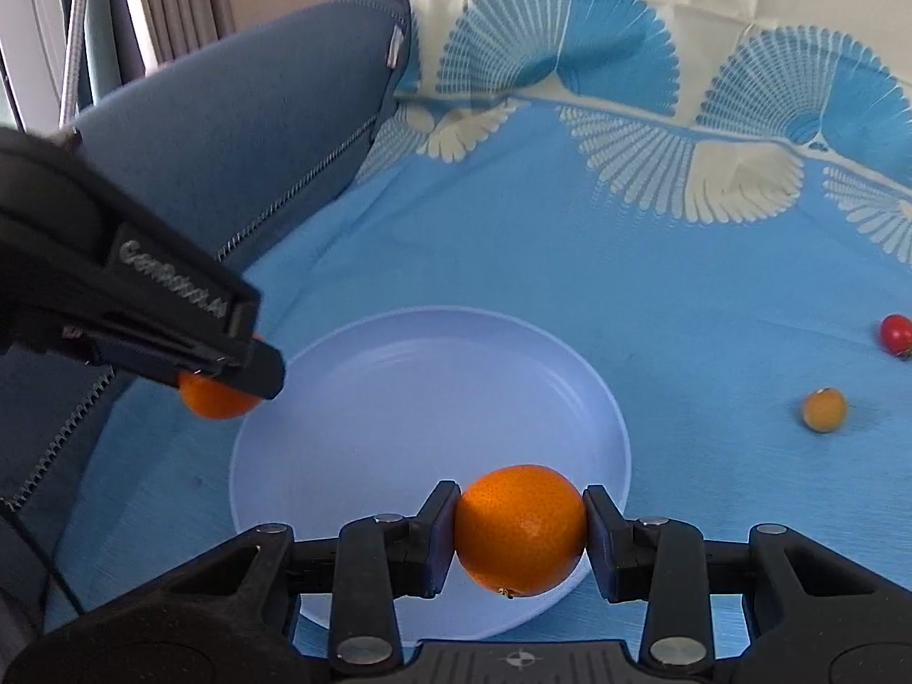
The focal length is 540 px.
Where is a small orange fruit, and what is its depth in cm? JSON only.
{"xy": [521, 518], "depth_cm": 11.5}
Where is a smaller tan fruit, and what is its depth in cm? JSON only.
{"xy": [822, 412], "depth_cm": 27.2}
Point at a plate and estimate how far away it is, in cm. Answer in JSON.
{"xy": [399, 402], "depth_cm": 28.5}
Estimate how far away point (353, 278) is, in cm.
36.7
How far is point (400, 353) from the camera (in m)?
0.303
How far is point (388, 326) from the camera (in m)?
0.304
